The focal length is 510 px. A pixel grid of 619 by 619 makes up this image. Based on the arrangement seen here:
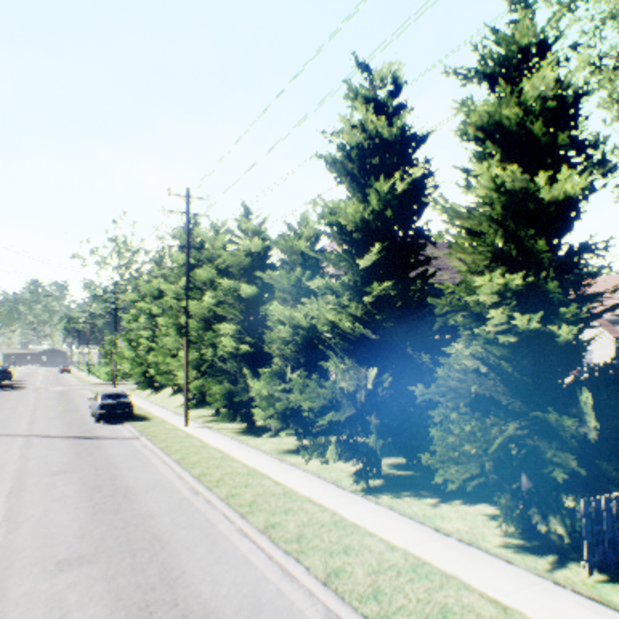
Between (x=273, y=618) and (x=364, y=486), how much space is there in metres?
7.16

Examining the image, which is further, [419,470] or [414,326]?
[419,470]

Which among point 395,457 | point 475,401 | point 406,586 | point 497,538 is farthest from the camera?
point 395,457

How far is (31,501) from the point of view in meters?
13.2

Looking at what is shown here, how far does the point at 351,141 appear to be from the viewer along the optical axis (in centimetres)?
1453

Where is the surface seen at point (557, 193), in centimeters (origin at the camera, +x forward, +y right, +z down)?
(889, 442, -206)

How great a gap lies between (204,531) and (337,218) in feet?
27.8

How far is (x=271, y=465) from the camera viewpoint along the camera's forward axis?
16264 millimetres

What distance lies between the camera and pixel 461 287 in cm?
1039

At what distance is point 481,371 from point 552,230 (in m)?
3.26

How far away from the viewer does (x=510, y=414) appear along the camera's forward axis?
398 inches

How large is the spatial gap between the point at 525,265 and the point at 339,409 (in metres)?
6.36

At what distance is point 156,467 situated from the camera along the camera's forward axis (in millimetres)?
16910

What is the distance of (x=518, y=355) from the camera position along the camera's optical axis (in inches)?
370

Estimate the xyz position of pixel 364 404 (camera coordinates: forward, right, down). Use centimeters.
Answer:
(1376, 156, 260)

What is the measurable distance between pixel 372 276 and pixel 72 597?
10.3m

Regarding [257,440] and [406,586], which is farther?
[257,440]

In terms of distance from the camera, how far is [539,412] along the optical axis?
8992 mm

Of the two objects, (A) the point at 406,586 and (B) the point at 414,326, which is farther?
(B) the point at 414,326

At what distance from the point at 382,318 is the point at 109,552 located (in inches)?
327

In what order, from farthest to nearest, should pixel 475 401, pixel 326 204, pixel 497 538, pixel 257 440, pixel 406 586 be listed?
pixel 257 440 → pixel 326 204 → pixel 475 401 → pixel 497 538 → pixel 406 586

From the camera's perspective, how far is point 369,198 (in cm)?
1389

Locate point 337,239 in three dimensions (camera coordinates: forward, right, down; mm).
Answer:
(15889, 938, -2133)
